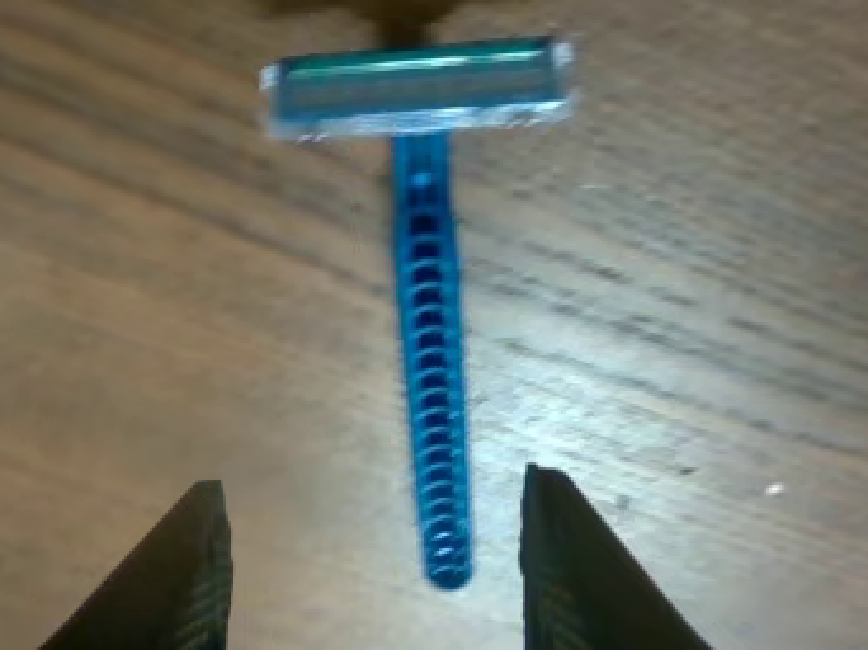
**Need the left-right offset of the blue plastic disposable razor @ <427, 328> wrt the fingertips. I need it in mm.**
right by 14 mm

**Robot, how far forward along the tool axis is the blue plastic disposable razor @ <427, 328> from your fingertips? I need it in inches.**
approx. 2.0 in

